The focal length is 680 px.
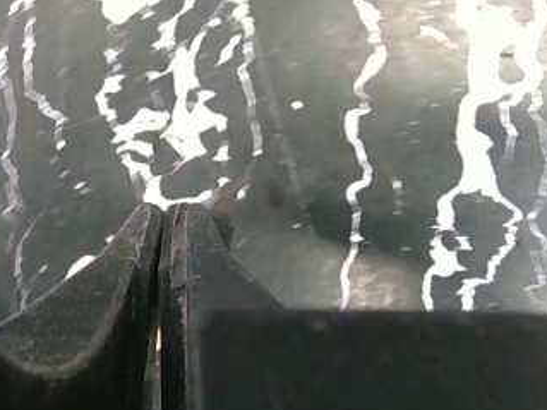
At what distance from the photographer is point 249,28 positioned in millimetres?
231

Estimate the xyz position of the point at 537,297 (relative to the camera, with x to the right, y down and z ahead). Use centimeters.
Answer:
(8.1, 2.8, 22.2)

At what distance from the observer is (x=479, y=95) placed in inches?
8.51

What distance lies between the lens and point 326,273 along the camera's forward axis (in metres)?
0.24

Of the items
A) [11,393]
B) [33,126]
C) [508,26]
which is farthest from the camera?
[33,126]

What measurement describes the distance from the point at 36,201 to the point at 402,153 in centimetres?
14.3

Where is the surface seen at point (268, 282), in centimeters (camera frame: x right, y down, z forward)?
(-0.2, 2.7, 24.4)

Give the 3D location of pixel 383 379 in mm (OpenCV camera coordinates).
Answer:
(5, 8, 34)

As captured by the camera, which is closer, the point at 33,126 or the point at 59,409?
the point at 59,409

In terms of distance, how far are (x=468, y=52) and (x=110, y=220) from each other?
141mm

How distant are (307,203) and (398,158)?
0.112ft

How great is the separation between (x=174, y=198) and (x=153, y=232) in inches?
4.82

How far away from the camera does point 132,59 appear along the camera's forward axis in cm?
24.4

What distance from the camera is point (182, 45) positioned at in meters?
0.24

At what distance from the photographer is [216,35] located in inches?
9.23

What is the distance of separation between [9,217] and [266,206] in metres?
0.11

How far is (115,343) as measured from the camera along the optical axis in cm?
7.6

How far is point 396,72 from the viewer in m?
0.22

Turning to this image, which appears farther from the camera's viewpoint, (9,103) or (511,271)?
(9,103)

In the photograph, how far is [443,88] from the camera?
21.9 centimetres

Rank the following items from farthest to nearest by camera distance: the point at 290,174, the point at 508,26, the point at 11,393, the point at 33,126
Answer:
the point at 33,126
the point at 290,174
the point at 508,26
the point at 11,393

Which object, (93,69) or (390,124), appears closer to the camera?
(390,124)

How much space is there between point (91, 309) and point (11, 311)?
0.694 ft
